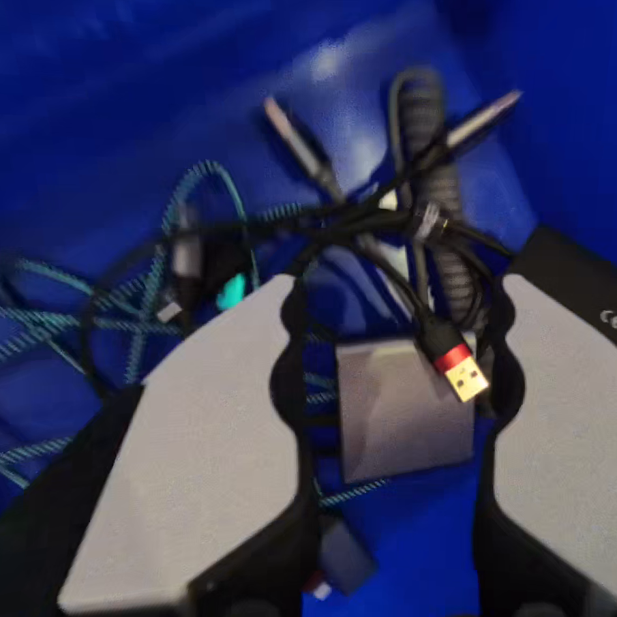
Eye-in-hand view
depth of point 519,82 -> Close to 212 mm.
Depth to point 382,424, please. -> Its depth is about 196 mm.
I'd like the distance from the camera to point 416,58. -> Its depth is about 211 mm.
